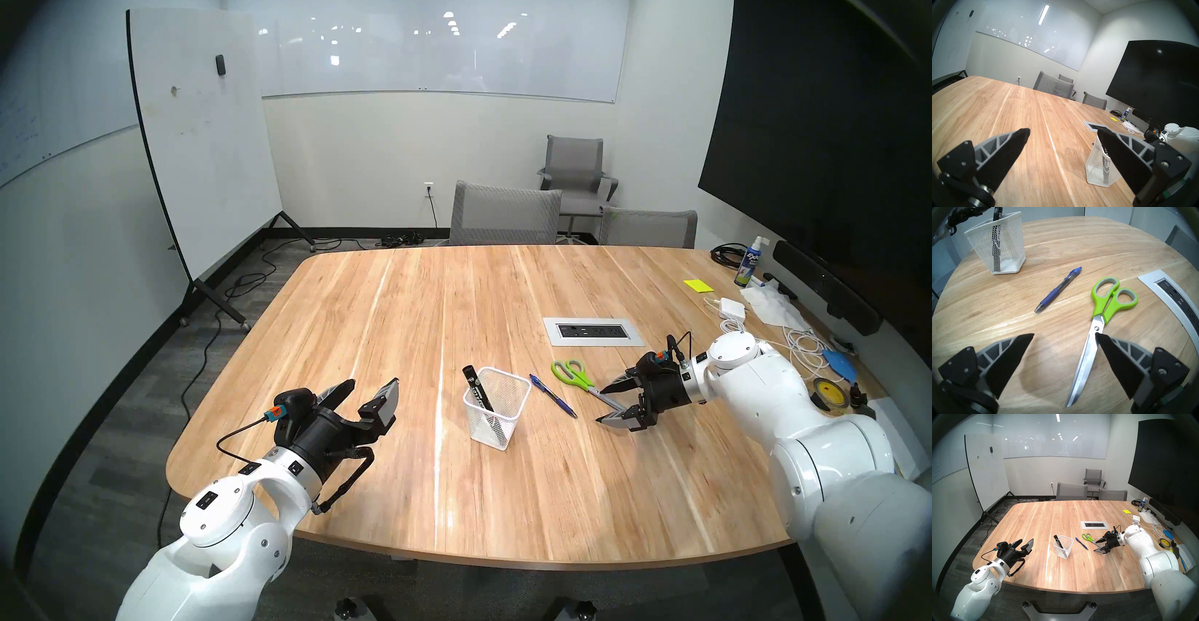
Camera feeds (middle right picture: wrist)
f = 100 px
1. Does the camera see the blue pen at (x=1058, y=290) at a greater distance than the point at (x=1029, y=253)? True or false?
false
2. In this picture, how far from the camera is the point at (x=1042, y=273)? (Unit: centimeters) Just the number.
21.5
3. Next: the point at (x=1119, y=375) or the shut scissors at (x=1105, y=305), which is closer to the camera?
point at (x=1119, y=375)
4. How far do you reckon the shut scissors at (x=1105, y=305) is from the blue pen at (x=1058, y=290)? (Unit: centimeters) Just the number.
8.0
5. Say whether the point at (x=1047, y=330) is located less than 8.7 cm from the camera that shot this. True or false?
false
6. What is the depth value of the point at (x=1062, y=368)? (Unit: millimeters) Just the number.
109
